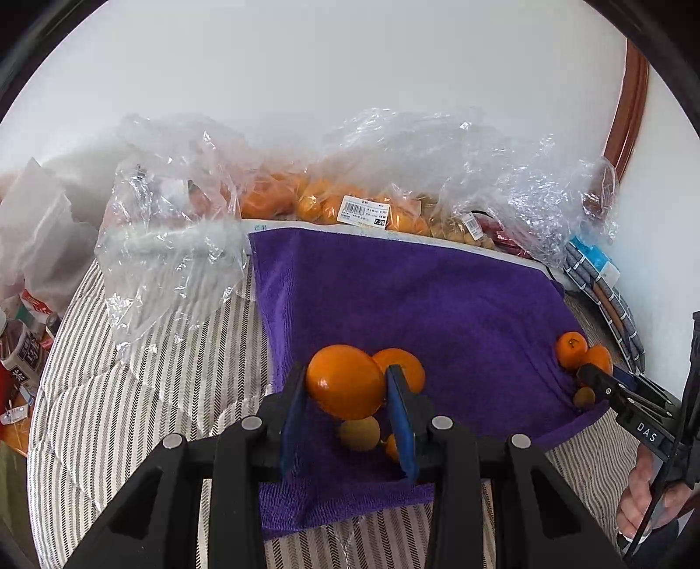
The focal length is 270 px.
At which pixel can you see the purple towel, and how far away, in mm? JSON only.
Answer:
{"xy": [438, 298], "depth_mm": 252}

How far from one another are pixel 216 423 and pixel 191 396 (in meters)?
0.025

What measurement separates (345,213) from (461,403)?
234mm

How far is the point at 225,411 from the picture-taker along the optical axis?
0.150 metres

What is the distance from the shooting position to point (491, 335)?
0.767 feet

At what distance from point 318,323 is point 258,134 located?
0.269 meters

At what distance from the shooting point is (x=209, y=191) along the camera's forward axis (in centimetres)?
18.0

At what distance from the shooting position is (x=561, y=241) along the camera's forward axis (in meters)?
0.296

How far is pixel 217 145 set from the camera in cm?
15.7

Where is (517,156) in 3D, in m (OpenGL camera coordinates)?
(0.256, 0.218, -0.296)

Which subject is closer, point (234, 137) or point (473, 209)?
point (234, 137)

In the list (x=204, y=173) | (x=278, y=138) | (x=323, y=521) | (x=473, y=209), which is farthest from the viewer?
(x=473, y=209)

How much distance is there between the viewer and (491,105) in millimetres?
287

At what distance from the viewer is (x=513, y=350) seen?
0.743ft

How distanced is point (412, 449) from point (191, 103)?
1.354ft

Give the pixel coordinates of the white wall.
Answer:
(350, 66)

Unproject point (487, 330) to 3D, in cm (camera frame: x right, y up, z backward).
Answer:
(13.8, -2.7, -23.7)

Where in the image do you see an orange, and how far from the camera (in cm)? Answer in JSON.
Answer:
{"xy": [346, 381], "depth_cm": 10.4}

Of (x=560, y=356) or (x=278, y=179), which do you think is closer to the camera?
(x=560, y=356)

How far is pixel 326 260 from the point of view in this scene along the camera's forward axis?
0.222 m
